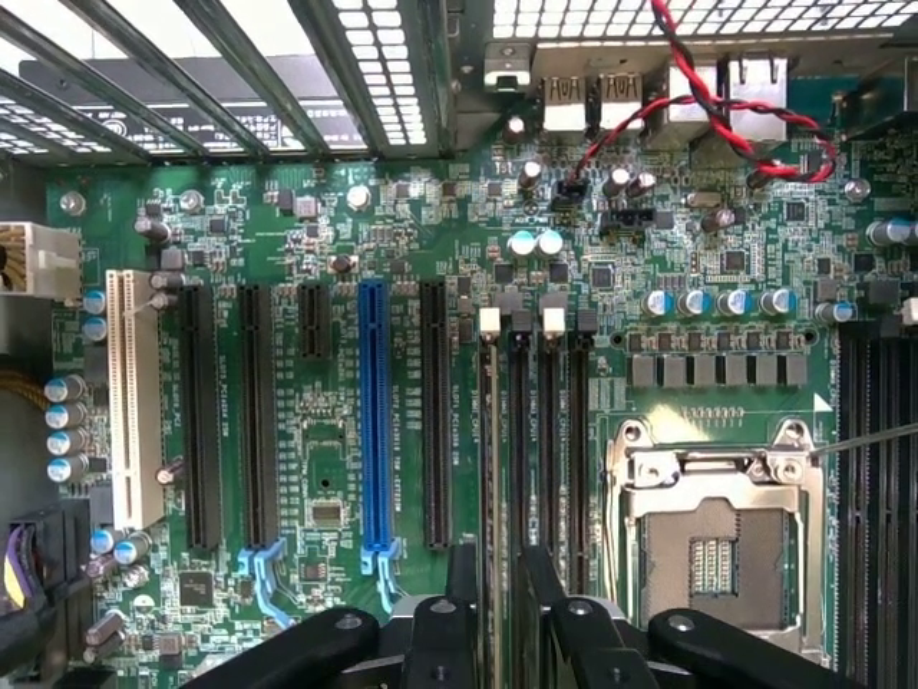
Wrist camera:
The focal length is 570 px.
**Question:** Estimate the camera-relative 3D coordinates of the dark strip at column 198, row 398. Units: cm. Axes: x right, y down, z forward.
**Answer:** (-9.0, 1.6, 19.5)

